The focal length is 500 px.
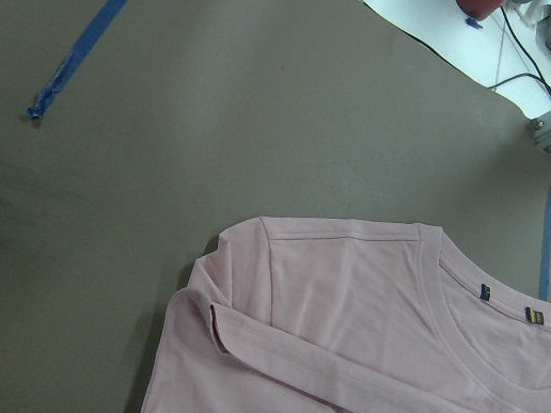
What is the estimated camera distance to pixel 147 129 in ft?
1.025

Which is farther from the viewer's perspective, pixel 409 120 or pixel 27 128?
pixel 409 120

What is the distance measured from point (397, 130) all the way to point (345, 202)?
0.091 meters

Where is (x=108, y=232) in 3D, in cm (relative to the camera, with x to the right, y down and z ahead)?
(-9.5, 1.5, 27.9)

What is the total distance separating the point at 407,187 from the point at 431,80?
0.120 meters

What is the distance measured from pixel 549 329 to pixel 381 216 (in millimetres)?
174

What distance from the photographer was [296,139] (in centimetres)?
36.1

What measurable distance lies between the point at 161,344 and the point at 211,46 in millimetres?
210

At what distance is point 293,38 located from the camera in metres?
0.395

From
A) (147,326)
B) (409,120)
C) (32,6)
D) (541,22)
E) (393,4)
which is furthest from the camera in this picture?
(541,22)

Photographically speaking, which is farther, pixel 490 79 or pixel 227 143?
pixel 490 79

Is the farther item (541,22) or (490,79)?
(541,22)

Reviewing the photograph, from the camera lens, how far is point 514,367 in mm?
373

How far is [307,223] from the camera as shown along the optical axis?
0.339 metres

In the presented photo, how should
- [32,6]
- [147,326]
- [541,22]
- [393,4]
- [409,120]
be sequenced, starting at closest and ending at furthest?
[147,326]
[32,6]
[409,120]
[393,4]
[541,22]

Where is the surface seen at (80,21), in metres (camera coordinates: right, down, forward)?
(-0.125, -0.118, 0.319)

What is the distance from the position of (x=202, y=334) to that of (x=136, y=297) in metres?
0.043

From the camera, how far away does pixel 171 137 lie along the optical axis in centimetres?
31.8

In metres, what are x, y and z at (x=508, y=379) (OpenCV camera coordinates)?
(0.173, 0.128, 0.367)

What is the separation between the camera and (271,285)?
311 millimetres

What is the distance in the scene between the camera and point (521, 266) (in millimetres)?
417

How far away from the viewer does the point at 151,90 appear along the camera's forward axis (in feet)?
1.061

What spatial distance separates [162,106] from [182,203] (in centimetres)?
6.7
